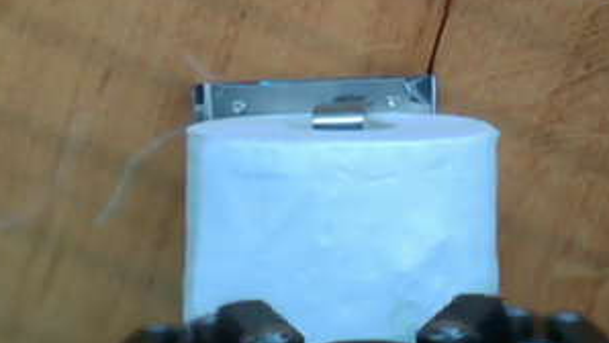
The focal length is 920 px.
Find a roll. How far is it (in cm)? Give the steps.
Position in the image: (340, 215)
Edge pixels: (186, 230), (495, 230)
Span in pixels = 495 - 186 = 309 px
Physical span ≈ 10.0 cm
Distance = focal length * physical span / span in pixels = 920 * 10.0 / 309 = 29.8 cm
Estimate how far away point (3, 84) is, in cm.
38.5
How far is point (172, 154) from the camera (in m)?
0.389
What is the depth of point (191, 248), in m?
0.298
